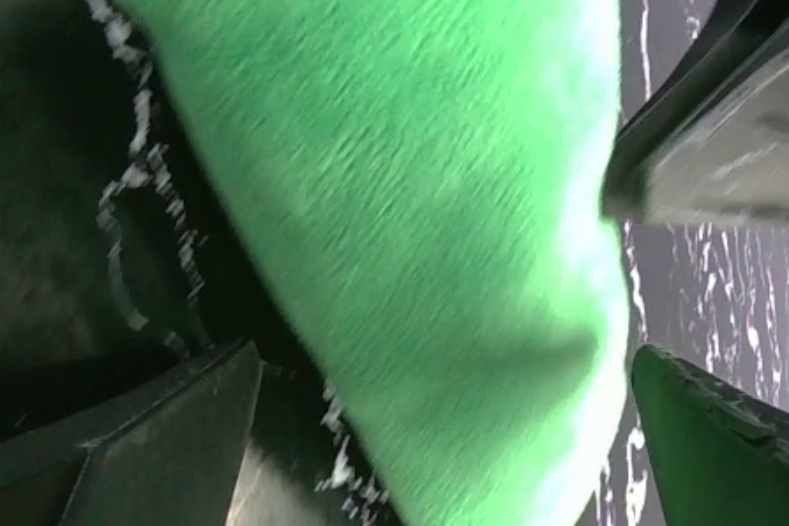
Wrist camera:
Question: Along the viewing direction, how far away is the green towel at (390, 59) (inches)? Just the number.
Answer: 4.8

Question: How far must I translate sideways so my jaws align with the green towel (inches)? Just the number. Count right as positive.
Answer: -0.4

